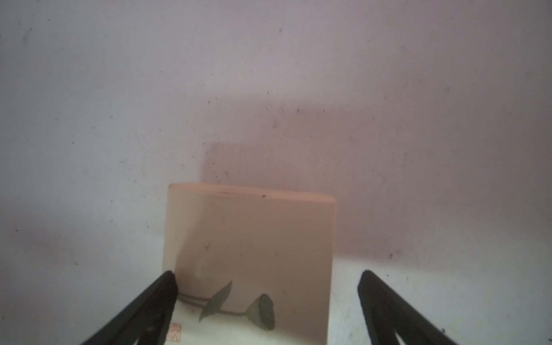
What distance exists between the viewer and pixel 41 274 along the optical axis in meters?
0.14

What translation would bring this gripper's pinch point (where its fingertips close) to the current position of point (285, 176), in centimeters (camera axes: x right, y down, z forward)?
(1.2, -4.8, 4.0)

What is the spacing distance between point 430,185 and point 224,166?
14.1 cm

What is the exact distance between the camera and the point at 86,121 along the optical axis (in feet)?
0.47

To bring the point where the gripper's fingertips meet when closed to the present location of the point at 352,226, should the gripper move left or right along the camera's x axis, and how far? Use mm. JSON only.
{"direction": "right", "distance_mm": 57}

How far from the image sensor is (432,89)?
0.13m

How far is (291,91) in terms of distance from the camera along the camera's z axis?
0.449 feet

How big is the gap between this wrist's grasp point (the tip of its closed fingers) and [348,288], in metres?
0.07

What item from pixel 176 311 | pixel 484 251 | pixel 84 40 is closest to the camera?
pixel 176 311

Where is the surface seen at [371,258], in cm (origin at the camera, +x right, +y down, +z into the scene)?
(7.0, 5.4, 13.1)

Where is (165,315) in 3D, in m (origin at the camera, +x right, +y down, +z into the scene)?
(-0.044, 0.057, 0.082)

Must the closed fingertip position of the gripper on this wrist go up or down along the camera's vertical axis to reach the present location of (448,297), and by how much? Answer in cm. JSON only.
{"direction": "down", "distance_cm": 2.6}

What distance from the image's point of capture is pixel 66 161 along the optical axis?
14.3 centimetres

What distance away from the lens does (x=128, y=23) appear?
0.476 feet

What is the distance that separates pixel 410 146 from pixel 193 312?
0.16 meters

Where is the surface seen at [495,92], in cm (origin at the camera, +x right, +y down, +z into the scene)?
(15.3, -5.0, 13.0)

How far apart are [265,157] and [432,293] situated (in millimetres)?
140

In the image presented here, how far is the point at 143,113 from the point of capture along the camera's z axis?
0.14 meters

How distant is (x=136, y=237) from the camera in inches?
5.44

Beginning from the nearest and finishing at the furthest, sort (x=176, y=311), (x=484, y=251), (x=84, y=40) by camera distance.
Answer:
(x=176, y=311), (x=484, y=251), (x=84, y=40)

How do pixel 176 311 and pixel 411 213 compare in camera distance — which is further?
pixel 411 213

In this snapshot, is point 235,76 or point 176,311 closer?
point 176,311

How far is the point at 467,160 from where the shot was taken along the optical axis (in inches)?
5.07

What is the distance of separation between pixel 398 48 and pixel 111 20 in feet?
0.69

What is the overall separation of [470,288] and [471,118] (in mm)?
105

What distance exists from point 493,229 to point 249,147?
169mm
